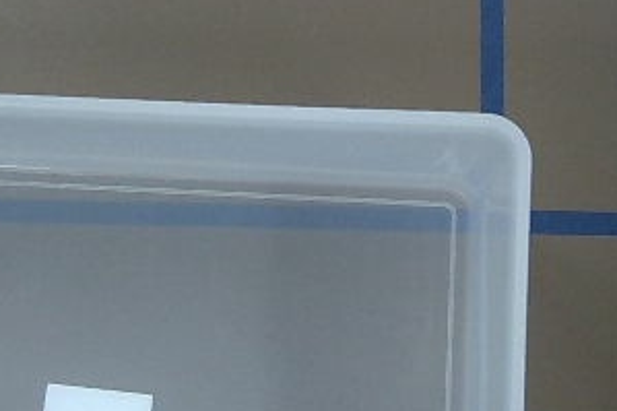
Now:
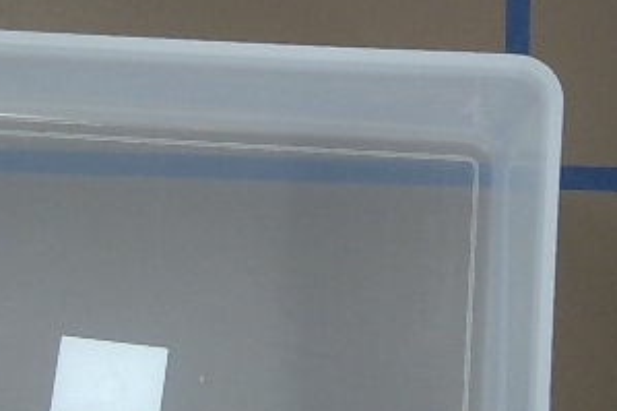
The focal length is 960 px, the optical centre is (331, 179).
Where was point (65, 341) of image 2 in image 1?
[50, 390]
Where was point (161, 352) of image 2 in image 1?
[146, 399]
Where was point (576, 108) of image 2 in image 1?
[551, 153]
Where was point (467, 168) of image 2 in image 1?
[445, 213]
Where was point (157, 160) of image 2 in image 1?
[140, 208]
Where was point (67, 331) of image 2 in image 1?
[52, 380]
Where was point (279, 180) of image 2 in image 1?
[260, 227]
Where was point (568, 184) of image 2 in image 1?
[544, 230]
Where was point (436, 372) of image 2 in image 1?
out of view
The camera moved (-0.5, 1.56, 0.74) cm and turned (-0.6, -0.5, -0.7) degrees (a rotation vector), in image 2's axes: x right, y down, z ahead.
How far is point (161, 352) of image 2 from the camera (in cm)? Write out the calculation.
Match in image 1: (146, 399)
Lens distortion: small
Without the rotation = (146, 399) rotated by (0.6, 0.5, 0.7) degrees = (152, 386)
Parallax in y = 386 - 352 = 34 px
Pixels from centre = 386 - 179 = 207 px
Depth = (focal length * move down - pixels from centre * move ahead) / parallax = (960 * 1.56 - 207 * 0.74) / 34 = (1497.6 - 153.18) / 34 = 1344.42 / 34 = 39.5 cm
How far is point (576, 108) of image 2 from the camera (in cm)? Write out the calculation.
Match in image 1: (551, 153)
Lens distortion: small
Without the rotation = (551, 153) rotated by (0.6, 0.5, 0.7) degrees = (560, 146)
Parallax in y = 146 - 108 = 38 px
Pixels from centre = 146 - 179 = -33 px
Depth = (focal length * move down - pixels from centre * move ahead) / parallax = (960 * 1.56 - (-33) * 0.74) / 38 = (1497.6 - (-24.42)) / 38 = 1522.02 / 38 = 40.1 cm
